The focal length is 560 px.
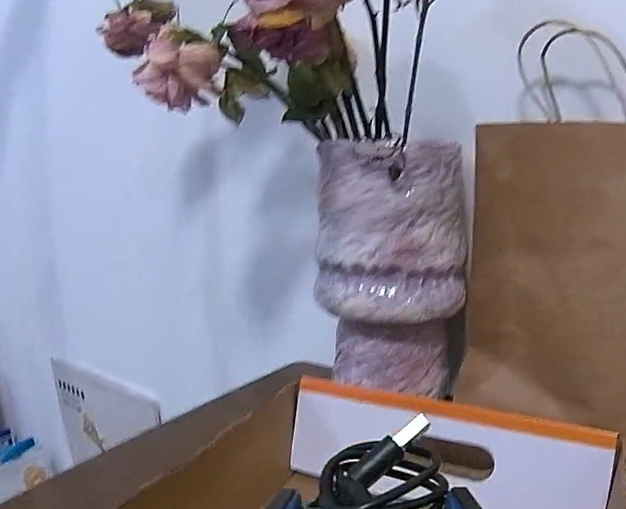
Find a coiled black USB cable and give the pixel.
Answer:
(375, 489)

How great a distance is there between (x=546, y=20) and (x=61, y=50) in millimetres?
909

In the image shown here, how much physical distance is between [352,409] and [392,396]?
3.0 centimetres

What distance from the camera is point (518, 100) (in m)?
0.480

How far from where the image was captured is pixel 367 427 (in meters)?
0.368

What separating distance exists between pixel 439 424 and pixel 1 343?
1460 millimetres

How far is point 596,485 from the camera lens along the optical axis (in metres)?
0.290

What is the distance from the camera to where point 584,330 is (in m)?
0.395

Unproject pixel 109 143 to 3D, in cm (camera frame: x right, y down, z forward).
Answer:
(-34.5, -19.9, 90.6)

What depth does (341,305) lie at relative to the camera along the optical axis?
18.46 inches

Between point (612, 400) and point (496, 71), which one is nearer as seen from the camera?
point (612, 400)

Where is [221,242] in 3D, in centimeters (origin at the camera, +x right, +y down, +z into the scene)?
(-12.3, -1.8, 75.8)

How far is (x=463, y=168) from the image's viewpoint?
1.672ft

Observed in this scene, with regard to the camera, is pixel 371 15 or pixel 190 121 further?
pixel 190 121

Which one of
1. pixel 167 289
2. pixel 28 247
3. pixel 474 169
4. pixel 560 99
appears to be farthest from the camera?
pixel 28 247

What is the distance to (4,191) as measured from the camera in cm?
124.6

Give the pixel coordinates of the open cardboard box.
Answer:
[454,455]

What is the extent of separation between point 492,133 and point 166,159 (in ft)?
1.663

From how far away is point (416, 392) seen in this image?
18.82 inches
